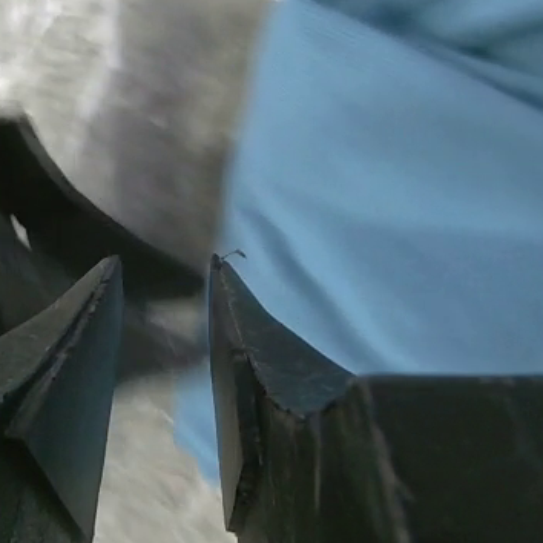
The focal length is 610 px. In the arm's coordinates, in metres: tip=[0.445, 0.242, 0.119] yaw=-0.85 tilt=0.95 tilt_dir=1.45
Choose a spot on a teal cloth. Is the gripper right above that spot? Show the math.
Teal cloth: pixel (444, 203)
Spot straight below the gripper: (348, 206)
Gap right in the image ≈ 0.029 m
Gap up in the image ≈ 0.005 m
Image right, in the arm's axes = (cos(yaw), sin(yaw)) = (cos(-0.85), sin(-0.85)) = (0.660, -0.751)
Image up, in the arm's axes = (-sin(yaw), cos(yaw)) = (0.751, 0.660)
Move = gap right × image right + gap up × image up = 0.029 × (0.660, -0.751) + 0.005 × (0.751, 0.660) = (0.023, -0.018) m
Goal = tip + move = (0.445, 0.242) + (0.023, -0.018) = (0.468, 0.224) m
Length of the move = √(0.023² + (-0.018)²) = 0.029 m
Lined up (within 0.02 m)? 0.029 ≥ 0.02, so no
